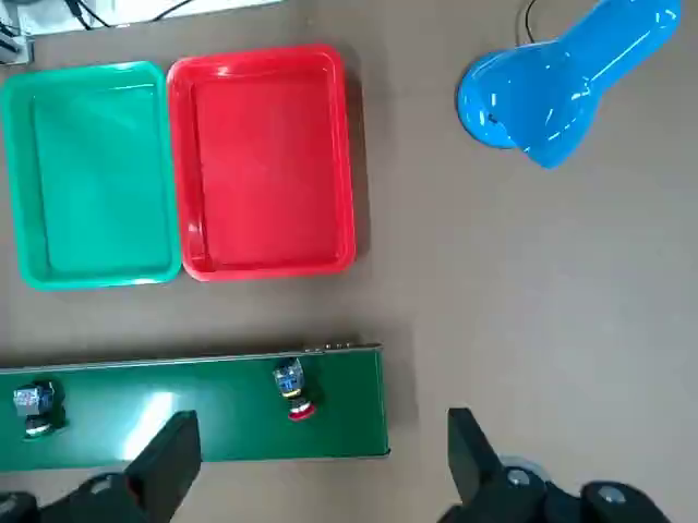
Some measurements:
Of pixel (539, 60) and pixel (64, 262), nearest the camera position is pixel (539, 60).
The direct distance between pixel (539, 60) and pixel (536, 311) works out to 16 inches.
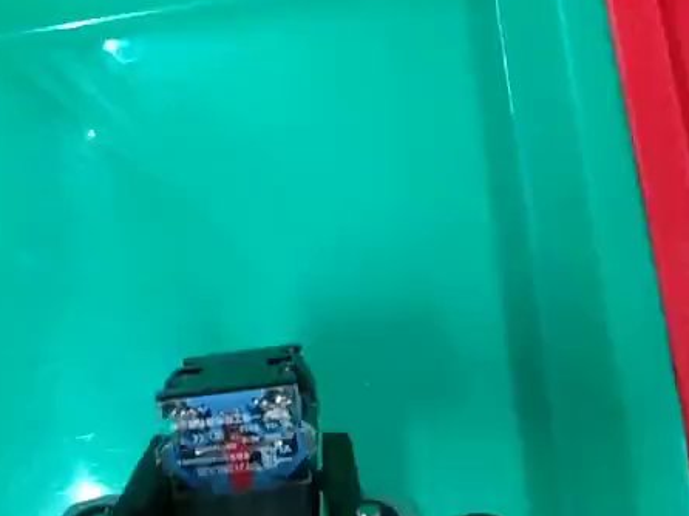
Of pixel (226, 408) and pixel (312, 187), nearest the camera position is pixel (226, 408).
The direct distance between pixel (226, 408) and pixel (535, 59) works out to 6 inches.
